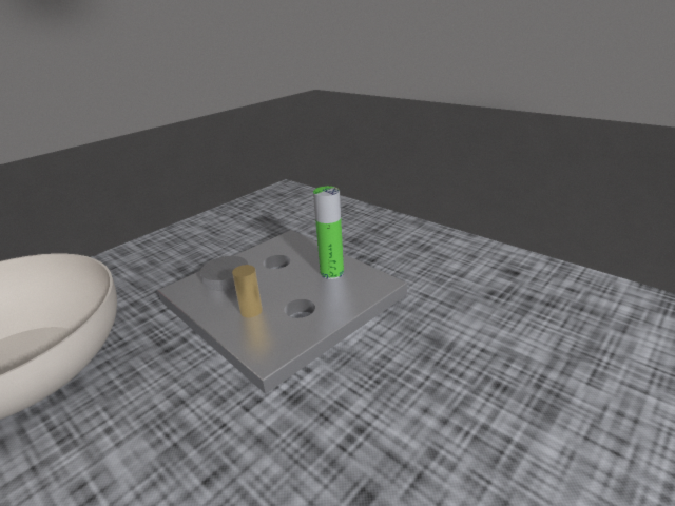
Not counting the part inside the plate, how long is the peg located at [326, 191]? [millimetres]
62 millimeters
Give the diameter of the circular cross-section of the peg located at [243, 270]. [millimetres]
14 millimeters
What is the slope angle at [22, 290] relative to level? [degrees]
60°
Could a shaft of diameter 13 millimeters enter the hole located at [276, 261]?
yes
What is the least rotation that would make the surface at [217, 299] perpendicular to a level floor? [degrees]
90°
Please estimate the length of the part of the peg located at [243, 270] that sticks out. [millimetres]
30 millimeters
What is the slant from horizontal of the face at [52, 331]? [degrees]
2°
